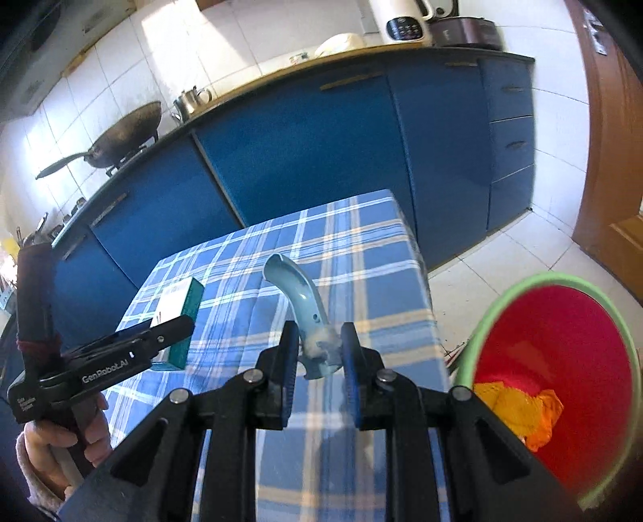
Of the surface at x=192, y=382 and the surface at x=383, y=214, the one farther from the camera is the surface at x=383, y=214.
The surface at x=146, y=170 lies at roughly 42.7 cm from the camera.
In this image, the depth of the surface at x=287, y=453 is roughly 14.7 cm.
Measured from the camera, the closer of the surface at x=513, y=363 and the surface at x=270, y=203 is the surface at x=513, y=363.
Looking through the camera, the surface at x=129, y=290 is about 56.4 cm away.
